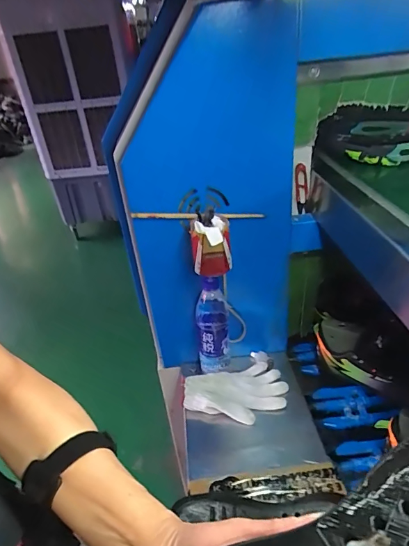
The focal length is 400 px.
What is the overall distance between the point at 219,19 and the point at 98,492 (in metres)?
0.595

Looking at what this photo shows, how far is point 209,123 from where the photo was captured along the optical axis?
2.469 ft

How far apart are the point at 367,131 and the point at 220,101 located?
1.098 ft

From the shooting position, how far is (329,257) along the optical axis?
788mm

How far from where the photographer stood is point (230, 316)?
0.797 meters

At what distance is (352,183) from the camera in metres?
0.654

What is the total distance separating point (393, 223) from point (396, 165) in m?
0.233

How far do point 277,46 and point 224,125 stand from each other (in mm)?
166

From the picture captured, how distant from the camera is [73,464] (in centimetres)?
31.3

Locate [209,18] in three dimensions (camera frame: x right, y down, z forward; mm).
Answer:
(7, -348, 583)

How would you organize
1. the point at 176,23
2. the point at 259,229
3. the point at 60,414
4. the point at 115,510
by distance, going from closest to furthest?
the point at 115,510, the point at 60,414, the point at 176,23, the point at 259,229

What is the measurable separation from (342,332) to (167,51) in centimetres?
58.9

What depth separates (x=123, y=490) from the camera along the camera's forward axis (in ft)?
0.980

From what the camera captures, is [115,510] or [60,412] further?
[60,412]

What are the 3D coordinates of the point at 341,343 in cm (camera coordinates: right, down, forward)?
(27.4, 14.3, 77.9)

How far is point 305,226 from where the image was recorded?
29.15 inches

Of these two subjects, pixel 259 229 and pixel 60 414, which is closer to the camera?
pixel 60 414

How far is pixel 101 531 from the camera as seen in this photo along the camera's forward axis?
280 millimetres

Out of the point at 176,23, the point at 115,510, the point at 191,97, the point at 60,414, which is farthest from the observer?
the point at 191,97

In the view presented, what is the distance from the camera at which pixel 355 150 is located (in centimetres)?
70.8

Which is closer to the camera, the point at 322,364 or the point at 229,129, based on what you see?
the point at 229,129

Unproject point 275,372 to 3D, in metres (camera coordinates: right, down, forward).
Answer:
(0.144, 0.204, 0.795)

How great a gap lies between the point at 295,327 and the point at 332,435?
281 millimetres
